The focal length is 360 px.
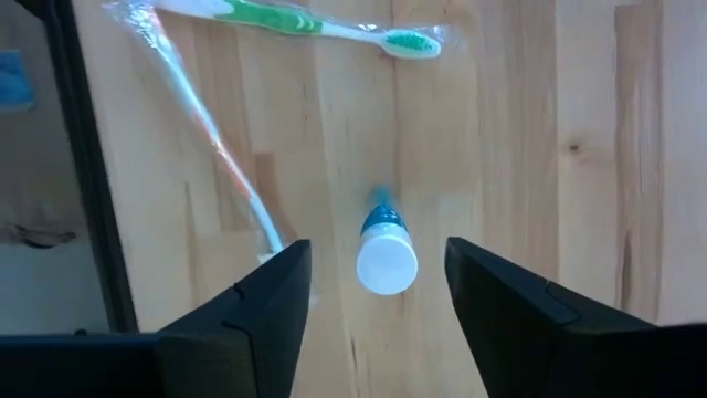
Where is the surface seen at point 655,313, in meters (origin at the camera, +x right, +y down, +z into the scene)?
(0.197, 0.077, 0.231)

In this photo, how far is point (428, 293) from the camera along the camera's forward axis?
24.0 cm

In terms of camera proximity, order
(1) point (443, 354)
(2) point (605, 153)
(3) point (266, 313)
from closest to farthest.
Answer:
(3) point (266, 313)
(2) point (605, 153)
(1) point (443, 354)

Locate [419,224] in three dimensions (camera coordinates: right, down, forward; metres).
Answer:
(0.043, 0.019, 0.232)

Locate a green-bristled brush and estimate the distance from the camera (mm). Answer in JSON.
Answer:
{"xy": [333, 28], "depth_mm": 210}

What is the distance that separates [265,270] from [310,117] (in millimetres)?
156

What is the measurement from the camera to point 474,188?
0.737 feet

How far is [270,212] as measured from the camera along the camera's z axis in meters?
0.24

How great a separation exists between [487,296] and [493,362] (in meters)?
0.01

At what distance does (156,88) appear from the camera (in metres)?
0.23

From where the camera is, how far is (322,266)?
24.2 centimetres

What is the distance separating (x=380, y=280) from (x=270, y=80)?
147mm

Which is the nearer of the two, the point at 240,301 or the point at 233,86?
the point at 240,301

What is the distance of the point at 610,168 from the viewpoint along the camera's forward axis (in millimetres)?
216

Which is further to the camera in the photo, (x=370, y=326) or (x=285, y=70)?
(x=370, y=326)

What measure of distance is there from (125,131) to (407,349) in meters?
0.24

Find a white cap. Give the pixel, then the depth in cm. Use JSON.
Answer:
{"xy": [387, 260], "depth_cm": 13.2}

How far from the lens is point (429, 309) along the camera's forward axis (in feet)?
0.80

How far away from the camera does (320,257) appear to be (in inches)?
9.48
